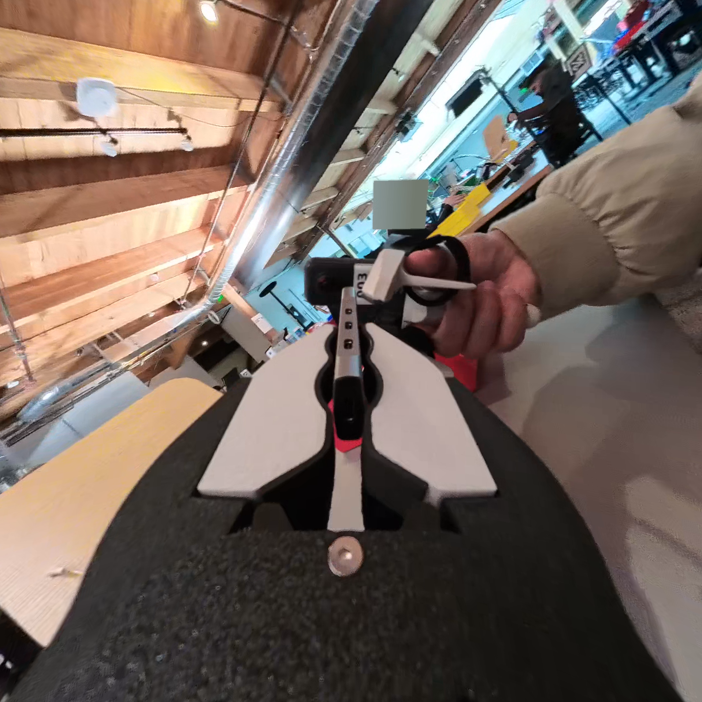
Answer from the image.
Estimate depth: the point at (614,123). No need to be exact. Close to 136 inches.
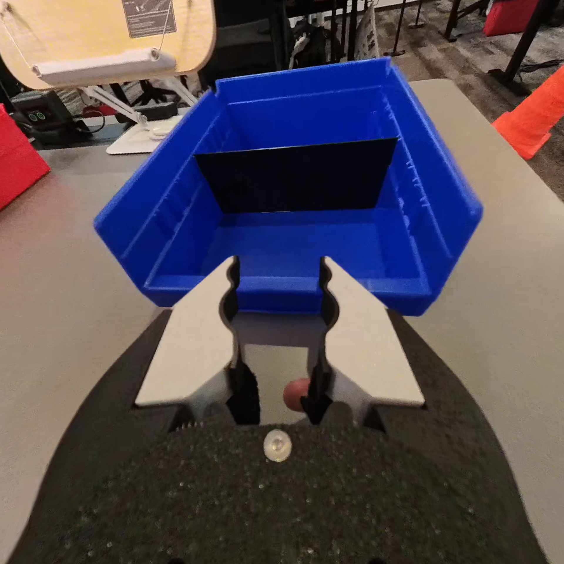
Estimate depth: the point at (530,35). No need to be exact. Close to 67 inches.
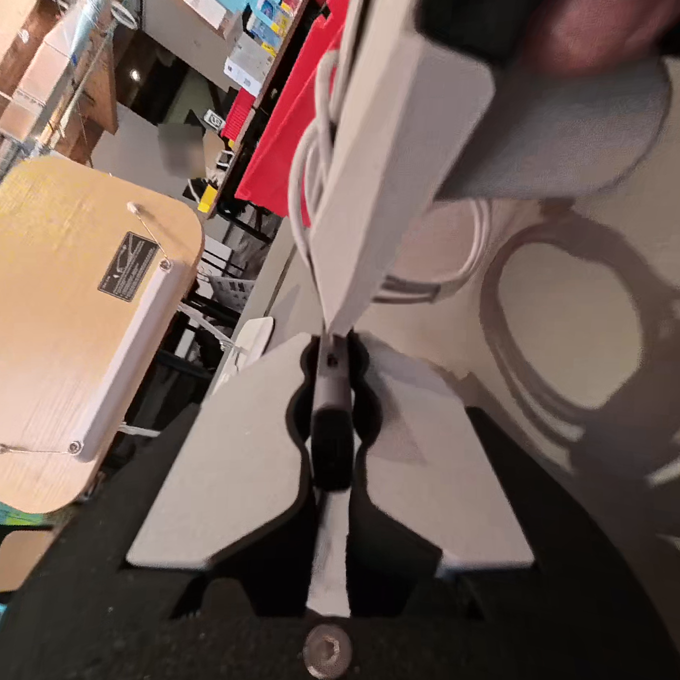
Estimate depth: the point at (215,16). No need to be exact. Close to 204 inches.
